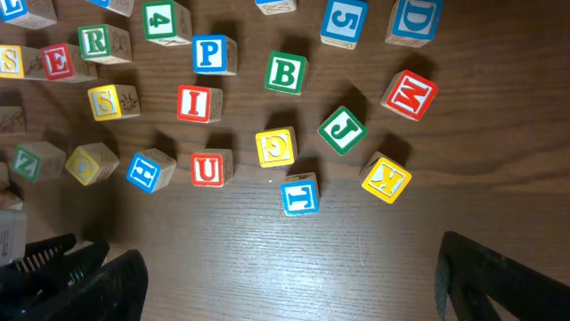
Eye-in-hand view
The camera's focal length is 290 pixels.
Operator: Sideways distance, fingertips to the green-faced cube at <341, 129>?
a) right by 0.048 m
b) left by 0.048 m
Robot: a) right by 0.048 m
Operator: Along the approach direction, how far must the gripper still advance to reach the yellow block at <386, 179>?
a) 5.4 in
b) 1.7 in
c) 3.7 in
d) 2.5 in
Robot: a) 5.4 in
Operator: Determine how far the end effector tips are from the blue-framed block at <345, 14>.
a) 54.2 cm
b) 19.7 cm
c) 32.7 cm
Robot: b) 19.7 cm
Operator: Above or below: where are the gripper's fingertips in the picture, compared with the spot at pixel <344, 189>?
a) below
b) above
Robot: a) below
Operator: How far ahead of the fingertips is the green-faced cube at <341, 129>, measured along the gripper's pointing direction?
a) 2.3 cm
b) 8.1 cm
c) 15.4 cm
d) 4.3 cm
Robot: c) 15.4 cm
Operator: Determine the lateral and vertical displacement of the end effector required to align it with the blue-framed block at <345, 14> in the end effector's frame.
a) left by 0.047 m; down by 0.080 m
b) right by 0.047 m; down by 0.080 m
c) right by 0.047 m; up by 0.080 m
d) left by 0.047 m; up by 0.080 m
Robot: c) right by 0.047 m; up by 0.080 m
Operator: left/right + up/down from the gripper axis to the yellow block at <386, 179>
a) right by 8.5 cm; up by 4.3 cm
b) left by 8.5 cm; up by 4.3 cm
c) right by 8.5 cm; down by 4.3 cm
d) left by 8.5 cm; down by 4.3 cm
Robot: c) right by 8.5 cm; down by 4.3 cm
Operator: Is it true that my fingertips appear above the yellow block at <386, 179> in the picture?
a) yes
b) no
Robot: b) no
